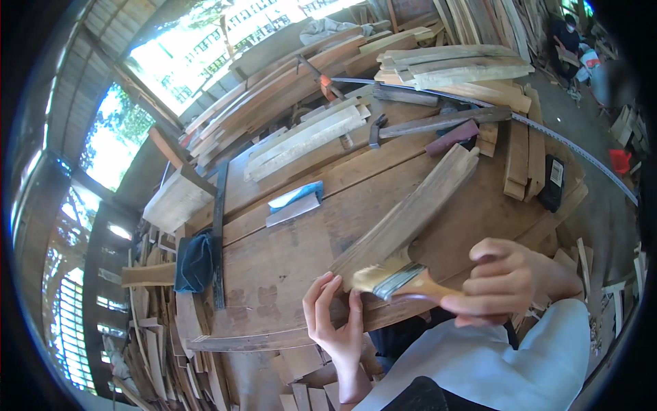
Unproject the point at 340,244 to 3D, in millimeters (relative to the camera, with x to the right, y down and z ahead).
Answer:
(9, 64, 328)

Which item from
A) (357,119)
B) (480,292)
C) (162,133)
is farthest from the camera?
(162,133)

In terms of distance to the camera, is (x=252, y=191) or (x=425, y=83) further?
(x=252, y=191)

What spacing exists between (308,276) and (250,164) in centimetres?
29.5

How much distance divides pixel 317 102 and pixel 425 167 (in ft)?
1.896

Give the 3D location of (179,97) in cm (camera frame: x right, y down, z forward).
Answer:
(-456.5, -312.4, 434.0)

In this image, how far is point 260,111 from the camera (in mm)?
725

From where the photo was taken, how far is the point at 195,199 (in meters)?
0.498

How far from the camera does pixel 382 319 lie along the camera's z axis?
26.7cm

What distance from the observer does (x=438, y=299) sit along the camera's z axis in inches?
6.98

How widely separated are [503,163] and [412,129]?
17.9cm

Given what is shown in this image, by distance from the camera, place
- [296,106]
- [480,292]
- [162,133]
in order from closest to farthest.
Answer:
[480,292]
[296,106]
[162,133]

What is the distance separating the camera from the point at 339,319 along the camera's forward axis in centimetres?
28.8

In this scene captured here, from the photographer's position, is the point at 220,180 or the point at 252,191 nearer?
the point at 252,191

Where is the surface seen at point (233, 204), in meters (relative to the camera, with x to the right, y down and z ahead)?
(-0.248, 0.001, 0.478)

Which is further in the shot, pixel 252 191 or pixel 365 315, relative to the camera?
pixel 252 191

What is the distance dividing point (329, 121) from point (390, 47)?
1.764ft

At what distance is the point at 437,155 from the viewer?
32.0 centimetres

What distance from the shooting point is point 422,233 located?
282 millimetres

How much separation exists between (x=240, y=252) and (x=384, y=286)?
1.002 ft

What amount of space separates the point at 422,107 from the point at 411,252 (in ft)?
1.000

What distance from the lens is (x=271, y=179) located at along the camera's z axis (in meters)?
0.458

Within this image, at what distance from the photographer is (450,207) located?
282mm
